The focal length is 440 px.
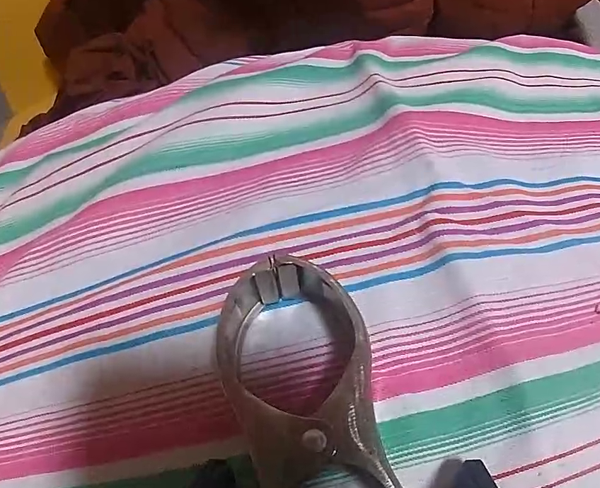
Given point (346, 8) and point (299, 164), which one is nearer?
point (299, 164)

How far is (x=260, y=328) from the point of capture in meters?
0.139

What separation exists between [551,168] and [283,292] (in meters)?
0.128

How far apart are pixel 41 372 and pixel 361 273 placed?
0.416 feet

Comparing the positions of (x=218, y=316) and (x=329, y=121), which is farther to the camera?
(x=329, y=121)

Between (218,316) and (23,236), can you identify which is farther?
(23,236)

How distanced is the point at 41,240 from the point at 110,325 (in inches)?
2.68

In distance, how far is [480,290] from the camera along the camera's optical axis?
0.452 ft

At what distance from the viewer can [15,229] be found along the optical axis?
18.8 cm

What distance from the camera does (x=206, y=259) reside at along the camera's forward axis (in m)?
0.158

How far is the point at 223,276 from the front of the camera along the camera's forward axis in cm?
15.3

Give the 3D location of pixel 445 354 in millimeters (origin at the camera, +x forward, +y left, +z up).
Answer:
(127, -45, -33)

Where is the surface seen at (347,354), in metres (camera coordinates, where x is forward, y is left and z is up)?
(0.130, -0.015, -0.034)

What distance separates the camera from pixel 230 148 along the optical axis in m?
0.189

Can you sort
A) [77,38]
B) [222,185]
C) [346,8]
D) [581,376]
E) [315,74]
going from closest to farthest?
[581,376]
[222,185]
[315,74]
[346,8]
[77,38]

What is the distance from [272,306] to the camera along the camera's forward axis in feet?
0.469

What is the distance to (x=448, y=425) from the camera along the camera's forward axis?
0.375 ft

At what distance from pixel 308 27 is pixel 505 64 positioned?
16.6 cm

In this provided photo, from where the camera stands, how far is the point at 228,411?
125 millimetres

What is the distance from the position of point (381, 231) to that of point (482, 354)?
5.6 cm

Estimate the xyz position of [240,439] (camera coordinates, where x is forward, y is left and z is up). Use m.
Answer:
(0.120, 0.019, -0.057)

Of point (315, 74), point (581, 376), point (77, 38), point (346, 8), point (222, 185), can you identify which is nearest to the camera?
point (581, 376)

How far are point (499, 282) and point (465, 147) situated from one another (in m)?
0.065
